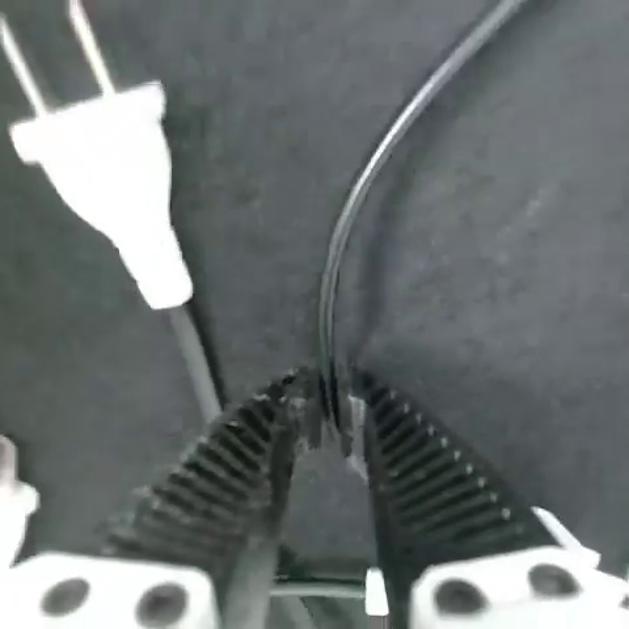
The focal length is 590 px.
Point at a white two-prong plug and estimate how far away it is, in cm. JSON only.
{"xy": [102, 157], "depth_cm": 10.4}
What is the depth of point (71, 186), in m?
0.107
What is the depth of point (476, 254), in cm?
12.4
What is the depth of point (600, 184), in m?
0.117
